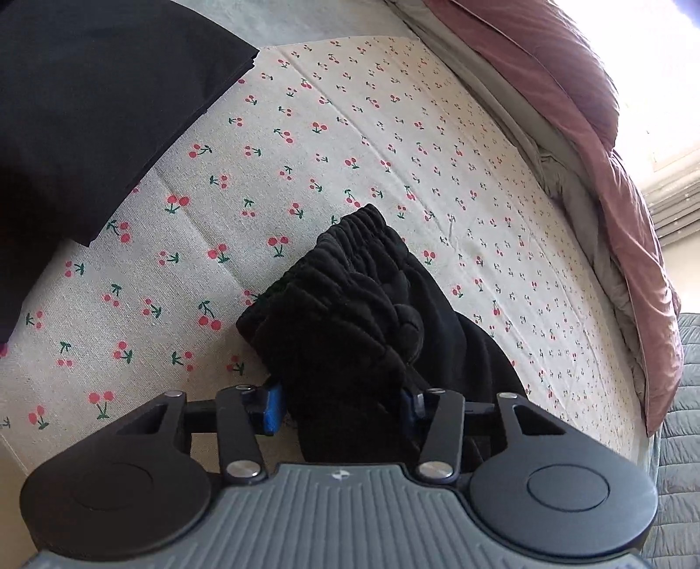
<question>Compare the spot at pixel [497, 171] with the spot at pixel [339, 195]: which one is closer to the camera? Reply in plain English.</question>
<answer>The spot at pixel [339, 195], it seems.</answer>
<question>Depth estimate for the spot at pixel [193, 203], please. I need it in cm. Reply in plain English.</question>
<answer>Roughly 18.9 cm.</answer>
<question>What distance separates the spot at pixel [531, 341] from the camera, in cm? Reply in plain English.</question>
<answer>Roughly 35.1 cm from the viewpoint.</answer>
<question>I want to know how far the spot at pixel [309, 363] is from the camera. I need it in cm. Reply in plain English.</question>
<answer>Its depth is about 14.0 cm.</answer>
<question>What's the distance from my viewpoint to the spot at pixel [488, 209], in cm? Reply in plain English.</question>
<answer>Depth: 37.9 cm.</answer>
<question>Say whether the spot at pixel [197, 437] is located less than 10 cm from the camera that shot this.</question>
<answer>No.</answer>
